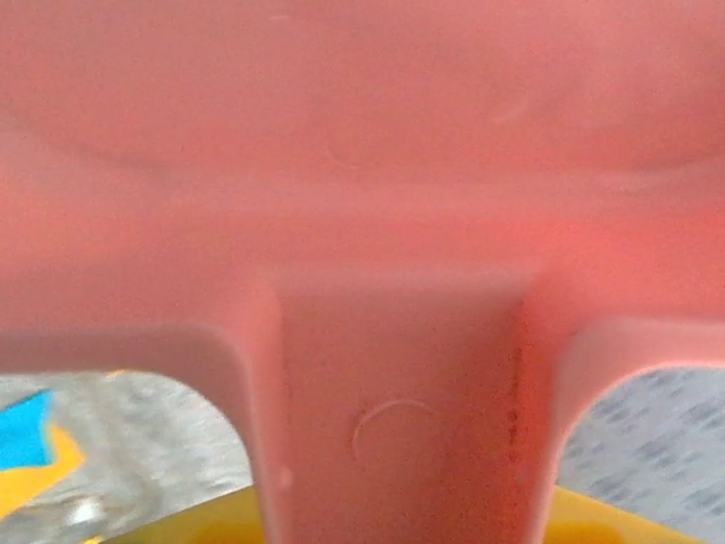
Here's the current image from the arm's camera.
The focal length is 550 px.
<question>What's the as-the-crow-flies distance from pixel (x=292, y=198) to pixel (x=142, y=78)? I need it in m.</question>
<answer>0.024</answer>
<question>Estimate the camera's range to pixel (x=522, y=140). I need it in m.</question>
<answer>0.068</answer>
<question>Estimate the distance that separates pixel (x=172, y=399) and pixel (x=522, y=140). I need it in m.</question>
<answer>0.434</answer>
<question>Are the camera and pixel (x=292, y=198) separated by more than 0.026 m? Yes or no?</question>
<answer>Yes.</answer>
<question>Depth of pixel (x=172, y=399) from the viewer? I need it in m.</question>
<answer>0.448</answer>
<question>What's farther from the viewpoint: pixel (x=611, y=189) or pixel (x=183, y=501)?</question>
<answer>pixel (x=183, y=501)</answer>
